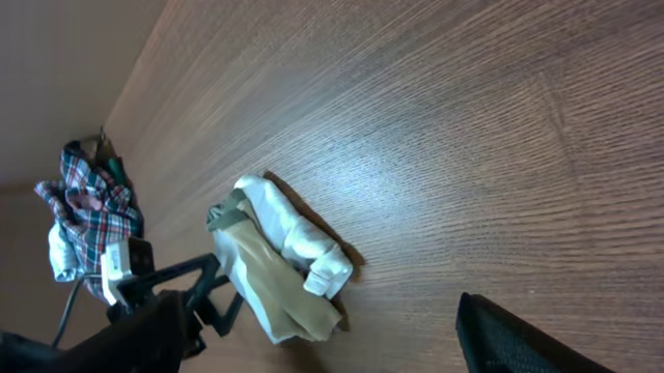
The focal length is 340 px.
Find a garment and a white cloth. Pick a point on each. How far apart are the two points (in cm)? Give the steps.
Garment: pixel (98, 218), depth ~ 59.6 cm
White cloth: pixel (307, 248), depth ~ 29.1 cm
Gap in the image plane ~ 39.4 cm
Depth gap = 59.6 - 29.1 = 30.5 cm
Total distance = sqrt(gap in the image plane**2 + depth gap**2) = sqrt(39.4**2 + 30.5**2) = 49.8 cm
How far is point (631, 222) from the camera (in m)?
0.155
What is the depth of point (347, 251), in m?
0.279
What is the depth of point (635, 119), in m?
0.149
